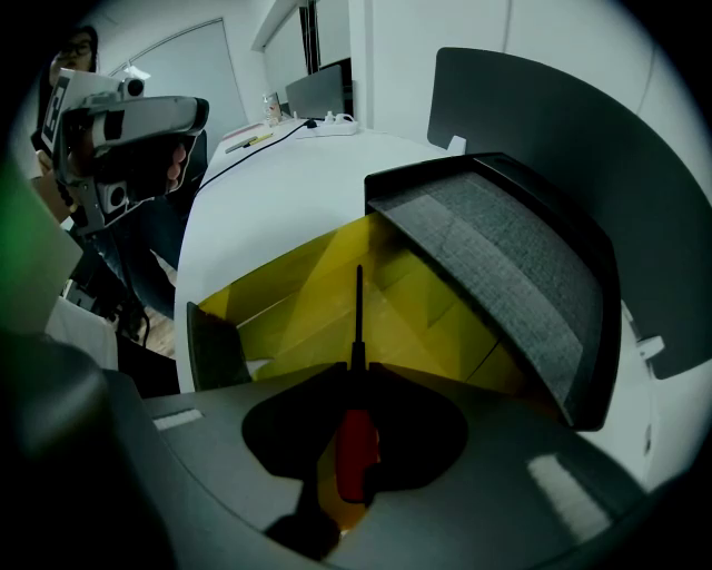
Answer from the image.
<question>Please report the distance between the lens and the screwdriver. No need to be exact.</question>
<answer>77 mm</answer>
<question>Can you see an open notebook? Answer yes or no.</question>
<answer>no</answer>
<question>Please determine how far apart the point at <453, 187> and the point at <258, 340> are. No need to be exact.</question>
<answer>219 mm</answer>
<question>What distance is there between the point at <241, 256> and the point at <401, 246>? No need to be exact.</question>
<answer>186 mm</answer>
